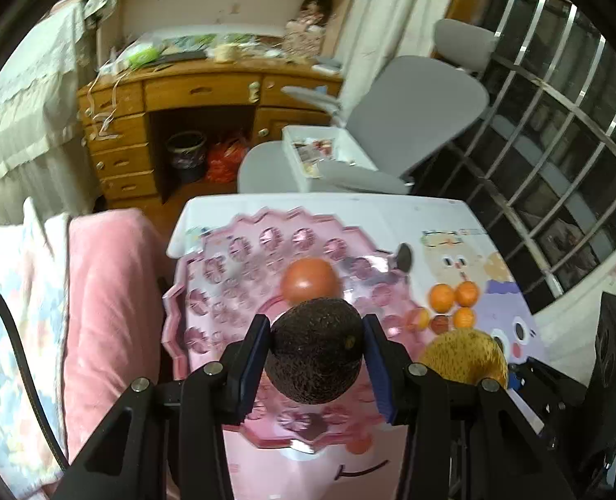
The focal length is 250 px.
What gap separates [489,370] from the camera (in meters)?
0.111

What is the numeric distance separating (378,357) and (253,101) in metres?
1.094

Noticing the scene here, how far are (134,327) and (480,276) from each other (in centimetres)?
72.5

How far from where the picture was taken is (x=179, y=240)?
0.466m

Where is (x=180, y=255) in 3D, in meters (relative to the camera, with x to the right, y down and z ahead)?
(-0.267, 0.010, 0.483)

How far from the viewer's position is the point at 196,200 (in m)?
0.397

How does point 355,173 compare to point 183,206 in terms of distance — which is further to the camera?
point 183,206

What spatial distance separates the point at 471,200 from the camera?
0.701 metres

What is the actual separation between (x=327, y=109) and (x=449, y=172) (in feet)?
1.721

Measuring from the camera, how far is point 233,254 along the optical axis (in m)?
0.298

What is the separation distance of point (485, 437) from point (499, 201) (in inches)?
30.88

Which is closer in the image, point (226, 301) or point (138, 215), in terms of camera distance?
point (226, 301)

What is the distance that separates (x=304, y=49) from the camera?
1055 millimetres

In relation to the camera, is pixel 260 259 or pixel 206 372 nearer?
pixel 206 372

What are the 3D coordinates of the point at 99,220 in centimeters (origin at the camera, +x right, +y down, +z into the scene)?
(-51.7, -7.7, 46.7)

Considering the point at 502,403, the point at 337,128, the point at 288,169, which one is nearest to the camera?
the point at 502,403

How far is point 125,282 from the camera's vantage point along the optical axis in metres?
0.426

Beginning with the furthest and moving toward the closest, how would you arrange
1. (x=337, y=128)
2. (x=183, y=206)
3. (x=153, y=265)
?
1. (x=183, y=206)
2. (x=337, y=128)
3. (x=153, y=265)

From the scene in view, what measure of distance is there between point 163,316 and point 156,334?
8.0 centimetres

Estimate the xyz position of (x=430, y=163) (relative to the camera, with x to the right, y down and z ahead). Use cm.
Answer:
(47.4, -34.0, 86.2)

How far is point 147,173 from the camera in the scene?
1023 mm

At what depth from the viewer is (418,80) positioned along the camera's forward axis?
2.004 feet

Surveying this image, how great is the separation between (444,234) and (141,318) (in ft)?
2.233
